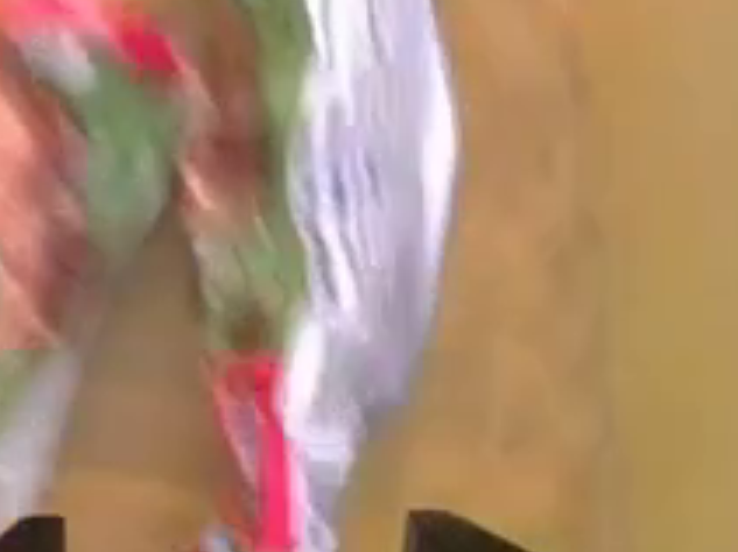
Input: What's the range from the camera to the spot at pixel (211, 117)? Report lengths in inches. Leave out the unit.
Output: 7.1
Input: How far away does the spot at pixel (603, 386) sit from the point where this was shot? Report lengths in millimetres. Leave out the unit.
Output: 216
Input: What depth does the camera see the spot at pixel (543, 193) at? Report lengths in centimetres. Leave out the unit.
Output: 21.8
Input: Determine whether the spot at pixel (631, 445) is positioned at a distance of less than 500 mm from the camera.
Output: yes
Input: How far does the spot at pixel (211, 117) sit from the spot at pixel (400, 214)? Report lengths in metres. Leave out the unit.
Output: 0.033
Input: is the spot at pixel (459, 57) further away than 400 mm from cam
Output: no
